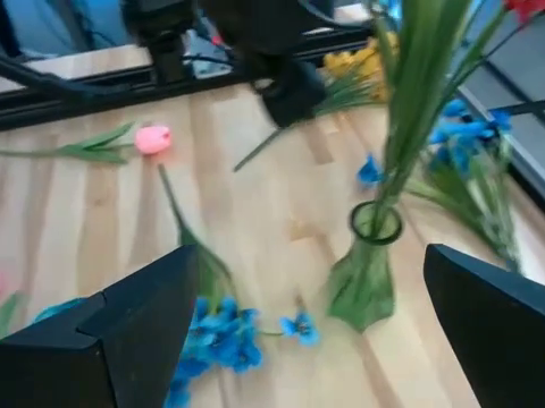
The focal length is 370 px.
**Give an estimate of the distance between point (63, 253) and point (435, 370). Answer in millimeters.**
386 millimeters.

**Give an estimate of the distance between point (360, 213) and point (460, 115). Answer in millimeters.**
294 millimeters.

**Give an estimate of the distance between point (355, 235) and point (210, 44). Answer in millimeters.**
456 millimeters.

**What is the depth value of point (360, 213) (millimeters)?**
250 millimeters.

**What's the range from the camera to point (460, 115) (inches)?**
17.8 inches.

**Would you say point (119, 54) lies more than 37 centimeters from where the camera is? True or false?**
True.

